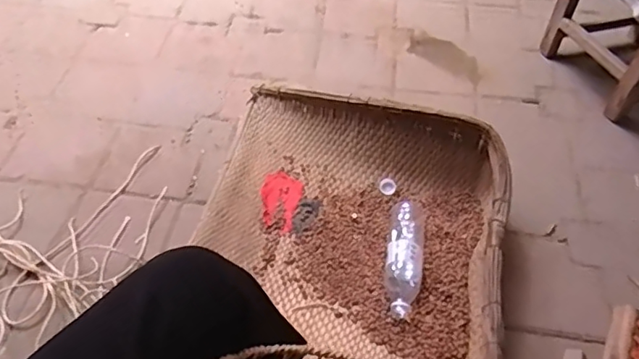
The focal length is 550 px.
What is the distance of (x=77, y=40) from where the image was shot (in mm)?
1447

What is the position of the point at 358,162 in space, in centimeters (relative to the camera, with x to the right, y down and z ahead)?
(8.2, -3.6, 116.1)

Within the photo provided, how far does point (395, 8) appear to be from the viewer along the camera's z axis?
1646 millimetres

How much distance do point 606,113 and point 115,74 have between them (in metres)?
1.211

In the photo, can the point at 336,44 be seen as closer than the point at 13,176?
No

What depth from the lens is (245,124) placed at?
3.981ft

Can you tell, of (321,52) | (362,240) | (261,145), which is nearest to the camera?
(362,240)

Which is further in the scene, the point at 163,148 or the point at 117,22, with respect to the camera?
the point at 117,22

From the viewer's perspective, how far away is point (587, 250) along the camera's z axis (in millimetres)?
1086

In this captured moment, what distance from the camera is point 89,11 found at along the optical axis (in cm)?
153.3

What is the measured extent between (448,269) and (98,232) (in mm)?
665

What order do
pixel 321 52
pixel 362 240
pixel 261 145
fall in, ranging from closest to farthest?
1. pixel 362 240
2. pixel 261 145
3. pixel 321 52

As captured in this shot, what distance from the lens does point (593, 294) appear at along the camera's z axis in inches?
39.81

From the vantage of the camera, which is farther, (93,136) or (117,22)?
(117,22)

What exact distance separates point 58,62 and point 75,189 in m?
0.455

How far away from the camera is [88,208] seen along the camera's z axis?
3.577ft

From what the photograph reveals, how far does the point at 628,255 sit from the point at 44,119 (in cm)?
128.2

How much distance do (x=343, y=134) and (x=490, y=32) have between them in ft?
2.182

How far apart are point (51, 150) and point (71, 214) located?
201mm

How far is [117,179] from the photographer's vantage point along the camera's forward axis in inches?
44.58

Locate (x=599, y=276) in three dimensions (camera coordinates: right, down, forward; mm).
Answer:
(533, 186, 1043)

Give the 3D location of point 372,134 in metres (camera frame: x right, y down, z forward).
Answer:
(0.112, -0.095, 1.148)

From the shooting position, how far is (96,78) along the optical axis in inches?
53.62
